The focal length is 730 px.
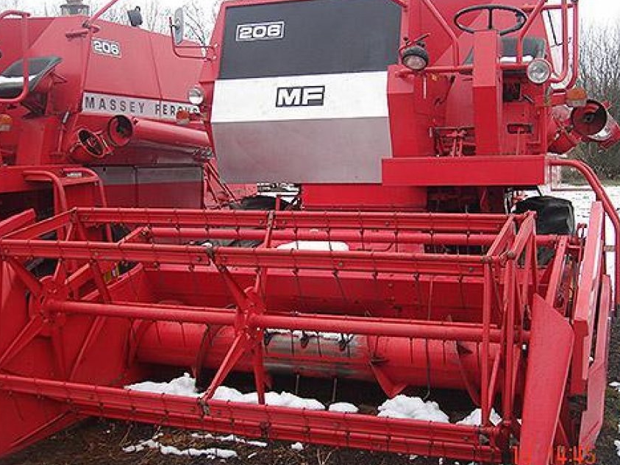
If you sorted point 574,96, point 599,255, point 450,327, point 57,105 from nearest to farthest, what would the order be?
point 450,327 → point 599,255 → point 574,96 → point 57,105

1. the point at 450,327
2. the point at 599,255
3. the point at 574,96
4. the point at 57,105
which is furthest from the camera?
the point at 57,105

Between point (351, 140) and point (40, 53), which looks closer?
point (351, 140)

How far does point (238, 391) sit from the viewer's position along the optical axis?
4.62 metres

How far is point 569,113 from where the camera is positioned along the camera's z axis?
6.08 m

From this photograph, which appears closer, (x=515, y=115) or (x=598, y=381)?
(x=598, y=381)

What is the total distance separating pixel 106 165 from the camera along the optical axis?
694cm

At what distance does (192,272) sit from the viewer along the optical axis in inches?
174

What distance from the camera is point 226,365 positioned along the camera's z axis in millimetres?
3356

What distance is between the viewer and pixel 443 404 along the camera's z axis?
14.0ft

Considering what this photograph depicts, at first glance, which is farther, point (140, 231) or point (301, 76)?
point (301, 76)

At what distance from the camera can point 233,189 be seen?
862 centimetres

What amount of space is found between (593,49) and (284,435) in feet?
119

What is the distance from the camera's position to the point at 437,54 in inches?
209

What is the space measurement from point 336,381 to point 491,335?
158 cm

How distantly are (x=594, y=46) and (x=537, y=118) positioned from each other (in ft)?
111

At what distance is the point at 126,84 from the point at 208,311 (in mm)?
4001

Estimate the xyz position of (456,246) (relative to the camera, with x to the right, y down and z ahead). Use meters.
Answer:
(0.97, 0.09, 4.79)

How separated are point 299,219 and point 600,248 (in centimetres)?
177

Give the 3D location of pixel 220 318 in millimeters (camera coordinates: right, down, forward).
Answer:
(-412, 397, 3381)

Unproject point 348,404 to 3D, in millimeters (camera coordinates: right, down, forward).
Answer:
(225, 989, 4212)

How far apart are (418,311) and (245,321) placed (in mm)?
1345

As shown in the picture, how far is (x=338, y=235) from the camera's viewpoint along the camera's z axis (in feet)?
14.0
